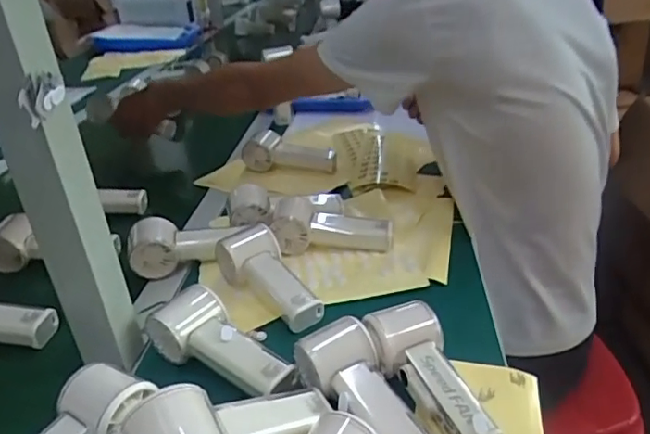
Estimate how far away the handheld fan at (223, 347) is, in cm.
50.6
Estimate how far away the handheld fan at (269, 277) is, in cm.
60.7
